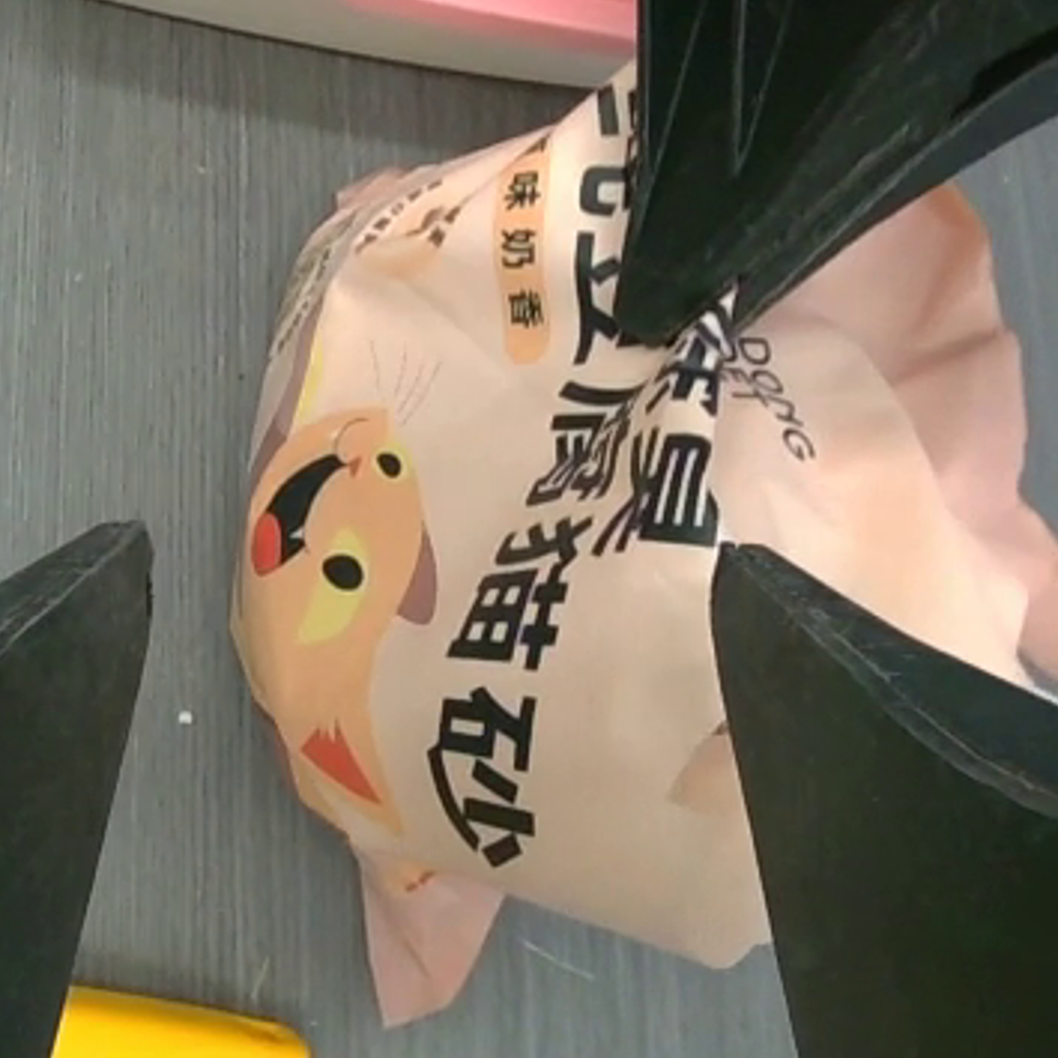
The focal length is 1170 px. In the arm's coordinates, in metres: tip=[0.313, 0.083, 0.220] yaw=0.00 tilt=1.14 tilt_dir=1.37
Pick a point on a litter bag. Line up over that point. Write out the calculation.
Litter bag: at (497, 491)
Going straight down, the gripper lands at: (147, 630)
Offset right in the picture ≈ 0.041 m
Offset up in the picture ≈ 0.022 m
Picture right, in the arm's axes = (cos(yaw), sin(yaw)) = (cos(0.00), sin(0.00)) = (1.000, 0.000)
Picture up, in the arm's axes = (-sin(yaw), cos(yaw)) = (0.000, 1.000)
Move = offset right · picture right + offset up · picture up = 0.041 · (1.000, 0.000) + 0.022 · (0.000, 1.000) = (0.041, 0.022) m
New position = tip + move = (0.313, 0.083) + (0.041, 0.022) = (0.354, 0.105) m
Length of the move = √(0.041² + 0.022²) = 0.047 m
Lined up to begin with (within 0.02 m)? 0.047 ≥ 0.02, so no
